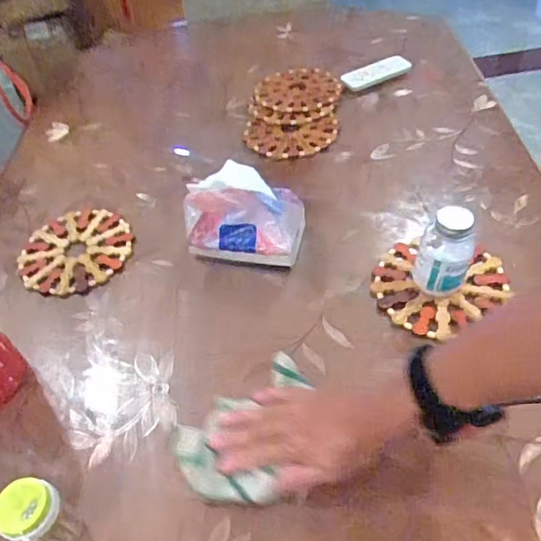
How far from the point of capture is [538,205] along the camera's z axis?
69.1cm

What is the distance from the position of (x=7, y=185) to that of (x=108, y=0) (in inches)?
57.50

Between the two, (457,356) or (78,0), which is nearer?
(457,356)

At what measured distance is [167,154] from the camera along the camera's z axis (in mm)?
860

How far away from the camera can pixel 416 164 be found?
0.805 m

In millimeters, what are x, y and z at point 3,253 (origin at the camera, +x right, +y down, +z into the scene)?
(-395, -25, 744)

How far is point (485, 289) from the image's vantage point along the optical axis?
0.604 meters

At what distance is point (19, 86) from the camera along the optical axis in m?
2.013

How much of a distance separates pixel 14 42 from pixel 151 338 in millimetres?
1920

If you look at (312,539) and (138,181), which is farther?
(138,181)

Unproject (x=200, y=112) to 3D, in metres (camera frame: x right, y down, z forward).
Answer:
(-0.138, -0.312, 0.992)

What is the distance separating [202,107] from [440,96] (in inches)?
17.91

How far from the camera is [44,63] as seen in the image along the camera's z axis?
205.6cm

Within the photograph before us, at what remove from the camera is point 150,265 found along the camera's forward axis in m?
0.708

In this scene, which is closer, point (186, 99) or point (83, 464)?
point (83, 464)

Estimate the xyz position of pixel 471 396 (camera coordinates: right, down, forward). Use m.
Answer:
(0.158, 0.099, 0.395)

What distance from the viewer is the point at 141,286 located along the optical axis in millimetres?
678

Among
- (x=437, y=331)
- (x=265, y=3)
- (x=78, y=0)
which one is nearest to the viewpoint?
(x=437, y=331)

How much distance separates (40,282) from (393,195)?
0.523 meters

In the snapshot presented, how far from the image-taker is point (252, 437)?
19.68 inches

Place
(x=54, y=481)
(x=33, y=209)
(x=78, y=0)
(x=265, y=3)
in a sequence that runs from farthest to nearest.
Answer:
1. (x=78, y=0)
2. (x=265, y=3)
3. (x=33, y=209)
4. (x=54, y=481)

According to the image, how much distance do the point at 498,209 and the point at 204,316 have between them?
1.409 feet

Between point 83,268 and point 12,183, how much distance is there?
0.288 m
